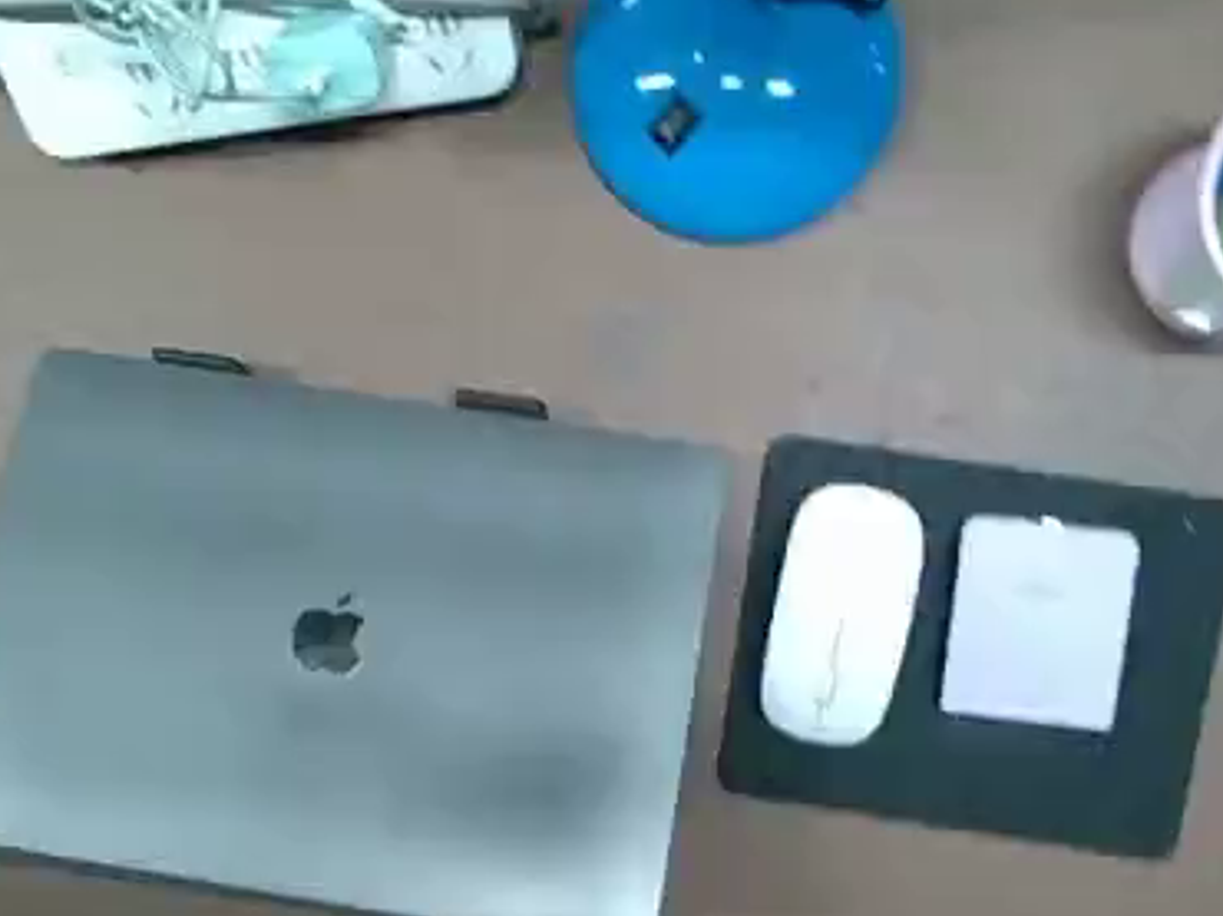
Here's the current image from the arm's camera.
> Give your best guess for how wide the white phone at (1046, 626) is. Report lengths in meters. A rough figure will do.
Maybe 0.08 m.
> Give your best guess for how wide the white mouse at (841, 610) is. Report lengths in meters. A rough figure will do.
Maybe 0.06 m.
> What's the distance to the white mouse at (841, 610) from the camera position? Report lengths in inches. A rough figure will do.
Approximately 21 in.
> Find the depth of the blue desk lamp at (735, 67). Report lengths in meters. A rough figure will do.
Maybe 0.53 m.
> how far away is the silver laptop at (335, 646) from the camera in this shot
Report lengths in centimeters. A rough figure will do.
Looks like 53 cm.
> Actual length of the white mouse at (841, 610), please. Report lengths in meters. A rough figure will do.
Around 0.11 m, longest side.
